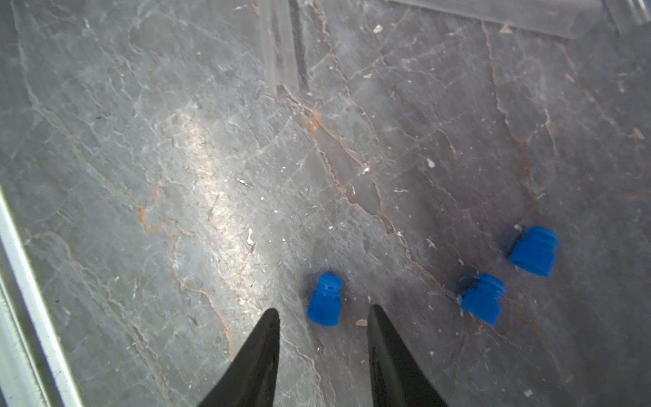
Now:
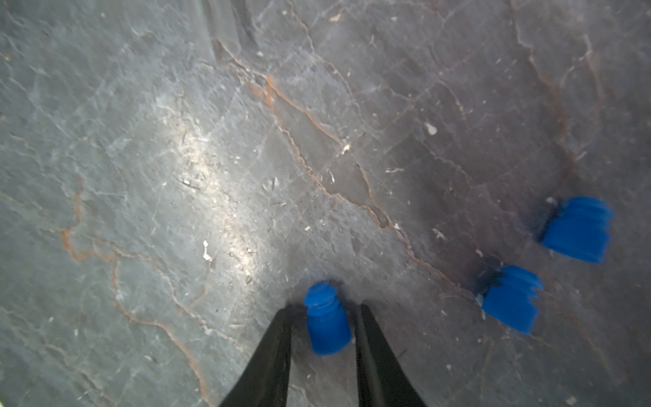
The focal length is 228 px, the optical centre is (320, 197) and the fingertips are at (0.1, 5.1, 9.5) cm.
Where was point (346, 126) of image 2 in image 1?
[367, 153]
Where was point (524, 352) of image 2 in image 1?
[492, 347]
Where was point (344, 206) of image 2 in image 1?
[361, 213]
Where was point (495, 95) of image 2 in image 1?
[479, 144]
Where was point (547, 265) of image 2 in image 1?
[512, 277]
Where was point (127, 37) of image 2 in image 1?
[214, 71]
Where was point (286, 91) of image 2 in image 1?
[326, 123]
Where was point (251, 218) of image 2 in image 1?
[288, 214]
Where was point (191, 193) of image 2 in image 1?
[245, 190]
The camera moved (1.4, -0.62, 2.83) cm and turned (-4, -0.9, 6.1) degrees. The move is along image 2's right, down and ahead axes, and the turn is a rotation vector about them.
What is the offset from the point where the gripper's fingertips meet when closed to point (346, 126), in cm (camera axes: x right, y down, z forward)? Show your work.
Same point in image 1: (367, 153)
Lens distortion: small
With the camera's turn undone = (367, 153) rotated by (4, 0.9, -6.1) degrees = (366, 131)
Disparity in x = 366 − 346 = 20 px
Pixels from centre = 366 − 320 = 46 px
Depth = (focal length × move right − pixels from centre × move ahead) ÷ disparity = (228 × 1.4 − 46 × 2.83) ÷ 20 = (319.2 − 130.18) ÷ 20 = 189.02 ÷ 20 = 9.5 cm
Right of the camera ≈ 1.1 cm
Down from the camera ≈ -2.7 cm
Offset = (right, down, depth) − fingertips = (1.1, -2.7, 9.5) − (0.1, 5.1, 9.5) = (1.0, -7.8, 0.0) cm
Between the fingers? no
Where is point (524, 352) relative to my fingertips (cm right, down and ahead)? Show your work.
Same point in image 1: (492, 347)
Lens distortion: small
With the camera's turn undone = (492, 347) rotated by (4, 0.9, -6.1) degrees = (505, 308)
Disparity in y = 308 − 352 = -44 px
Pixels from centre = 308 − 197 = 111 px
Depth = (focal length × move down − pixels from centre × move ahead) ÷ disparity = (228 × (-0.62) − 111 × 2.83) ÷ (-44) = (-141.36 − 314.13) ÷ (-44) = -455.49 ÷ (-44) = 10.4 cm
Right of the camera ≈ 9.3 cm
Down from the camera ≈ 6.7 cm
Offset = (right, down, depth) − fingertips = (9.3, 6.7, 10.4) − (0.1, 5.1, 9.5) = (9.2, 1.6, 0.9) cm
Between the fingers? no
